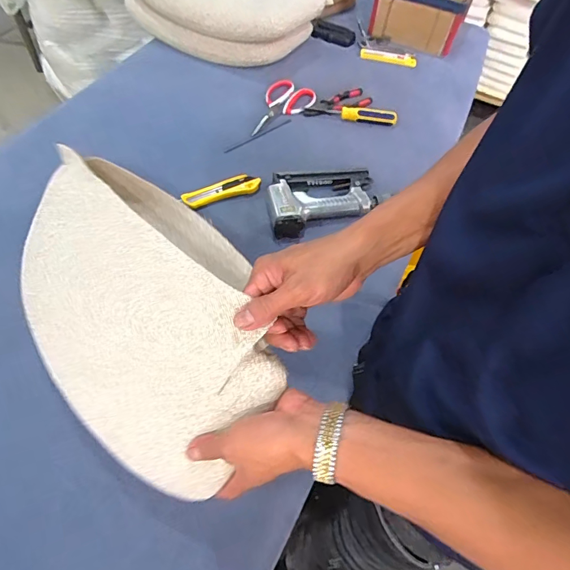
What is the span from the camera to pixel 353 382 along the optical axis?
57.0 centimetres

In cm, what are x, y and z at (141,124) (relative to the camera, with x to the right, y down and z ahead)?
(-29.0, -32.4, 84.3)

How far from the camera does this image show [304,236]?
70.9 centimetres

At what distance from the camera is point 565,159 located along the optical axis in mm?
220

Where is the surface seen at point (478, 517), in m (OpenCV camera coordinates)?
(0.129, 0.155, 0.278)

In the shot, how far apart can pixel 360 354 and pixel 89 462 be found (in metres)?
0.363

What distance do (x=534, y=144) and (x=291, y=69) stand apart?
829 millimetres

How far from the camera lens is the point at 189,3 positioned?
916mm

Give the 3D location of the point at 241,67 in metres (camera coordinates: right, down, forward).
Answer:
(-0.099, -0.499, 0.954)

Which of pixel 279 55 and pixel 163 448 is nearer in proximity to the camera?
pixel 163 448

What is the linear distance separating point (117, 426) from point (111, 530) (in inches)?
4.66

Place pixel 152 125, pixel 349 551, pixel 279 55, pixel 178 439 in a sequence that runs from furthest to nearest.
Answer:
pixel 279 55 > pixel 152 125 > pixel 349 551 > pixel 178 439

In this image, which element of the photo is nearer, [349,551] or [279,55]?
[349,551]

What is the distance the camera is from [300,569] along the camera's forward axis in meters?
0.681

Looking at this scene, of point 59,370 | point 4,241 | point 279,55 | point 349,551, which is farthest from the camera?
point 279,55

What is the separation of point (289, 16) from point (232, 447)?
0.860 m

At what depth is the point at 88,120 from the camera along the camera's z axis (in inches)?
32.09

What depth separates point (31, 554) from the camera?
44.0 centimetres

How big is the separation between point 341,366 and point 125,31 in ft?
5.361

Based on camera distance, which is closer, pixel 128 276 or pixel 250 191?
pixel 128 276

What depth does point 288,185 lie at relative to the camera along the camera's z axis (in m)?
0.710

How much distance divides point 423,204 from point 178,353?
26.2 cm

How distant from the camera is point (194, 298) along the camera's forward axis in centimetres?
38.9
